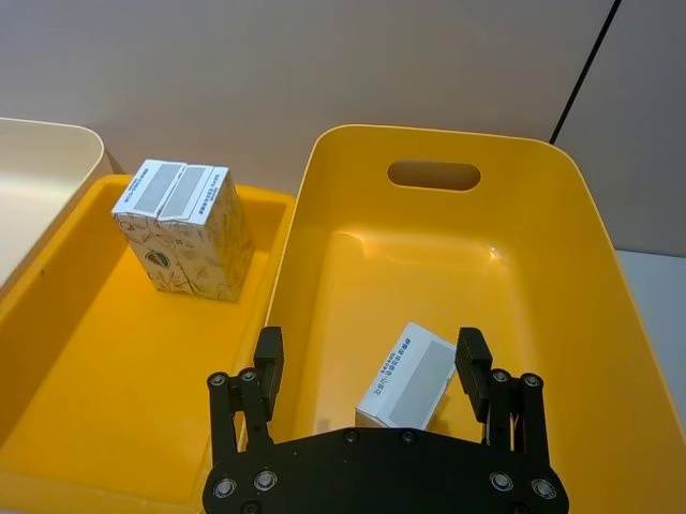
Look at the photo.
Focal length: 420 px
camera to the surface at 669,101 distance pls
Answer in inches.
11.9 inches

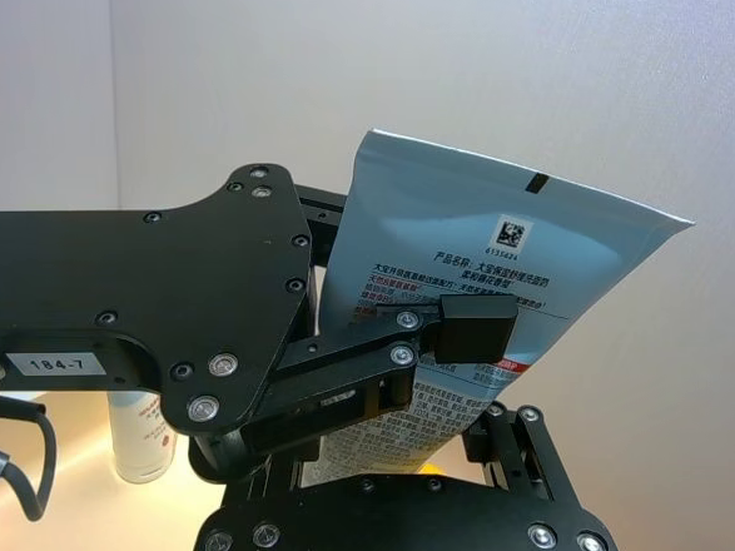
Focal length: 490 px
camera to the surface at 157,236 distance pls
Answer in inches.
5.2 inches

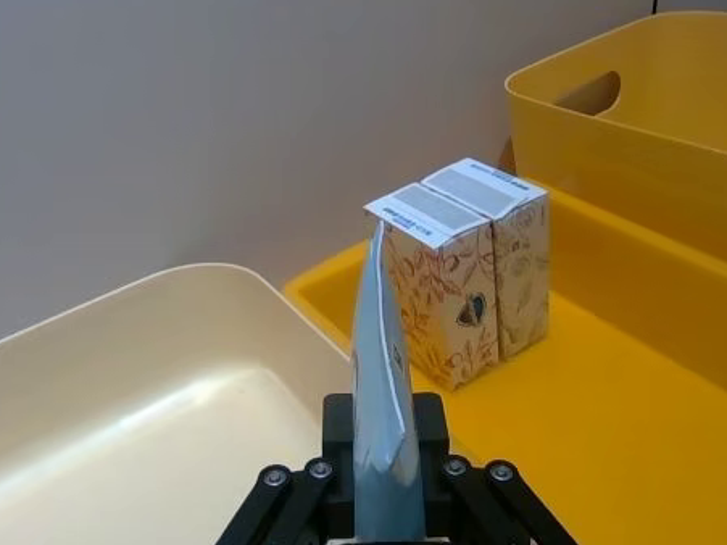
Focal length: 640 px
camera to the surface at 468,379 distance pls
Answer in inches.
13.9 inches

